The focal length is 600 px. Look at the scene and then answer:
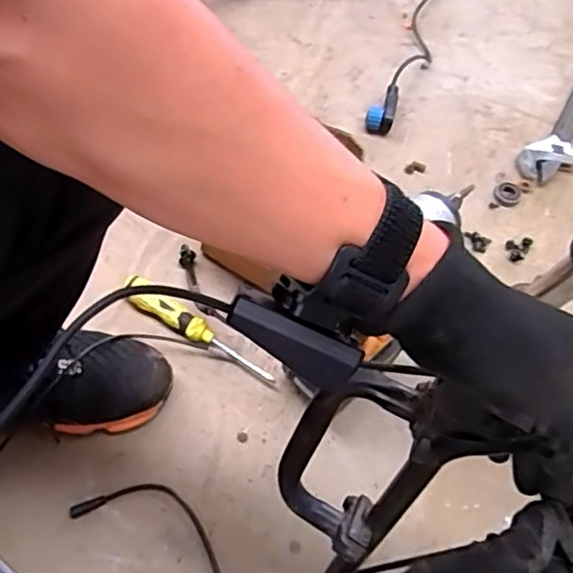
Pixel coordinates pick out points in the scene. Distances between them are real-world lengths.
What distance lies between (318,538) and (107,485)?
0.716 feet

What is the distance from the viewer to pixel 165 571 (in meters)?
0.584

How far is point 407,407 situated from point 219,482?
12.85 inches

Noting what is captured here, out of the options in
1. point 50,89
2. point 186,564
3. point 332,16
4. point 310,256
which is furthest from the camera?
point 332,16

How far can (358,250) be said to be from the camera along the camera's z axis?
25.6cm

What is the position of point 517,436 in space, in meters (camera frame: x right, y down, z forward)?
(0.127, 0.082, 0.342)

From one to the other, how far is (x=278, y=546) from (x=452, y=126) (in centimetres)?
61.8

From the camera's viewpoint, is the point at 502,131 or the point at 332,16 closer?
the point at 502,131

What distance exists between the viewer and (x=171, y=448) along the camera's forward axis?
63.5 centimetres

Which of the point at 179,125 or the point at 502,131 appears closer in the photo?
the point at 179,125

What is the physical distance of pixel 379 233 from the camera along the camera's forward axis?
10.14 inches

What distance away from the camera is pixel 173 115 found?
0.686ft

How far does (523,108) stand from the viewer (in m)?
0.896

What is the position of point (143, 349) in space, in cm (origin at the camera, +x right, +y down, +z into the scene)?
(-15.1, 6.6, 62.6)

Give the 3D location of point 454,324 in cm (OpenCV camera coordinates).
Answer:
(7.6, 1.7, 27.9)

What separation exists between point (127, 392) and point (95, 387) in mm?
32

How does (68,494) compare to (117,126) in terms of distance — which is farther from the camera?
(68,494)

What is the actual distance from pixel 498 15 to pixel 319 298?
905mm

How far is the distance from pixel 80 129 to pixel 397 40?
0.830m

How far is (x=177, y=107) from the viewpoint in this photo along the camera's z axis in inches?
8.19

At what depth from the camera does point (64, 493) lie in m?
0.601

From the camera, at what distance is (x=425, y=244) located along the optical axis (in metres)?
0.266

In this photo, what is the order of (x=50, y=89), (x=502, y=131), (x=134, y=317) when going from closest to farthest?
(x=50, y=89) < (x=134, y=317) < (x=502, y=131)
